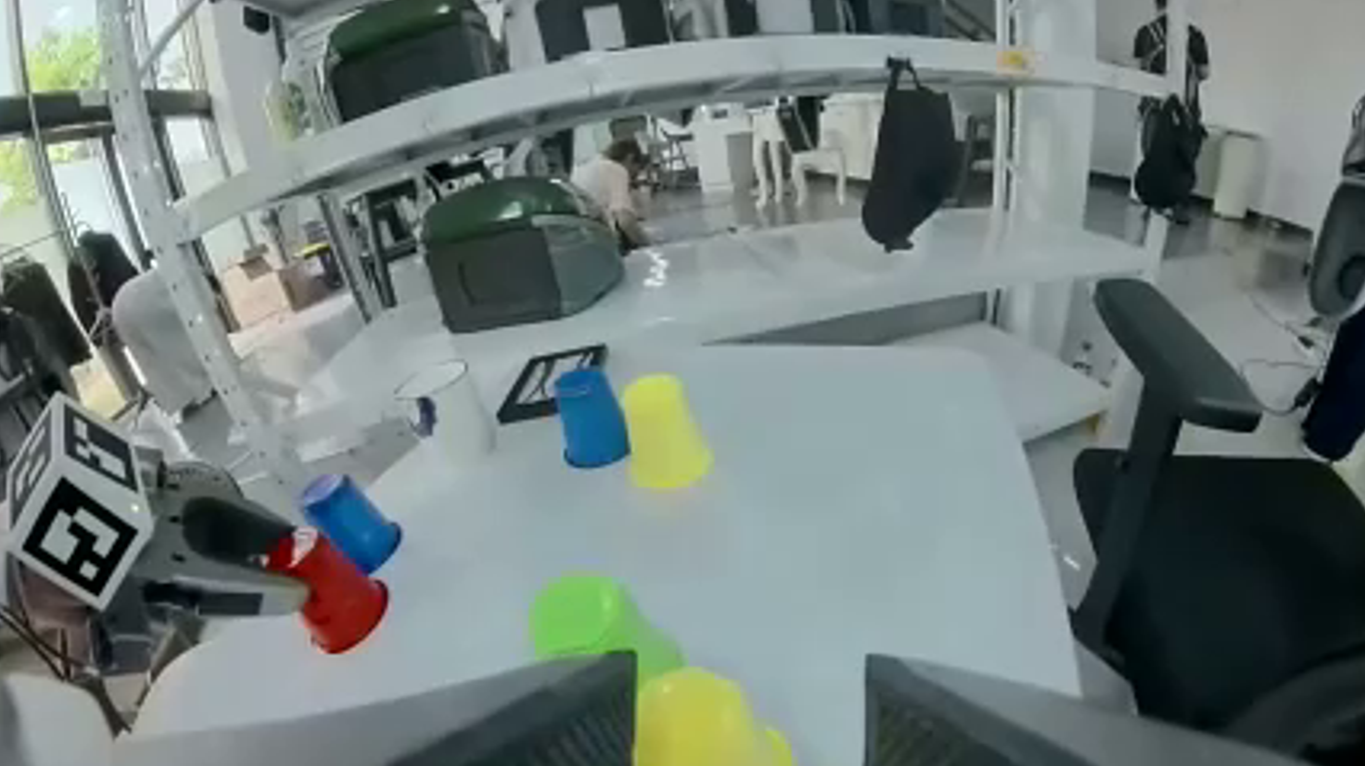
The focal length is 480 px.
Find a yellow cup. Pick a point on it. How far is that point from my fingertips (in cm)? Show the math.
Where the fingertips would meet: at (723, 651), depth: about 10.7 cm
Yellow cup: at (671, 453), depth: about 38.8 cm
Forward = object depth - fingertip depth = 38.8 - 10.7 = 28.1 cm
Right of the fingertips: about -5.9 cm
Down from the fingertips: about -2.9 cm
Distance = sqrt(forward^2 + right^2 + down^2) = sqrt(28.1^2 + (-5.9)^2 + (-2.9)^2) = 28.9 cm
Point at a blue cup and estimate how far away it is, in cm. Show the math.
Pixel: (594, 424)
Edges: (584, 369), (599, 467)
Size in the image = sqrt((599 - 584)^2 + (467 - 369)^2) = 99 px
Physical size: about 9.0 cm
Depth = focal length * physical size / size in the image = 480 * 9.0 / 99 = 43.6 cm
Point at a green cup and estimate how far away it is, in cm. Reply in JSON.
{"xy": [581, 613], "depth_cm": 20.9}
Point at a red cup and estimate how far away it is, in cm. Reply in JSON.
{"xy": [344, 604], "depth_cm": 27.6}
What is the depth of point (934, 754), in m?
0.081
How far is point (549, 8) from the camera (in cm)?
63.4
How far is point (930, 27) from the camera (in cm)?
87.6
